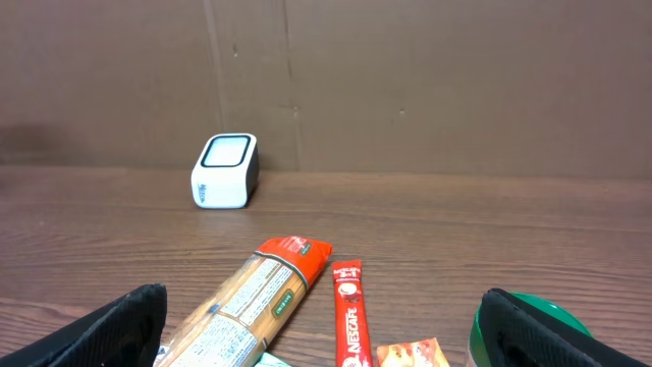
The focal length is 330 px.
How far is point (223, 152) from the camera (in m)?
0.55
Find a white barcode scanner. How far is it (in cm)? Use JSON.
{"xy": [227, 168], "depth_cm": 51.8}
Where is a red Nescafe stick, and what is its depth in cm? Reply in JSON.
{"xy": [351, 332], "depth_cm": 29.2}
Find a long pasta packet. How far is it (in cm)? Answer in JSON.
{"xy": [222, 336], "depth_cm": 26.2}
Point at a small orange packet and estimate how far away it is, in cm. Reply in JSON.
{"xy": [413, 352], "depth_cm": 25.3}
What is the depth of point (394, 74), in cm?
55.3
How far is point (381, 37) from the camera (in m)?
0.53
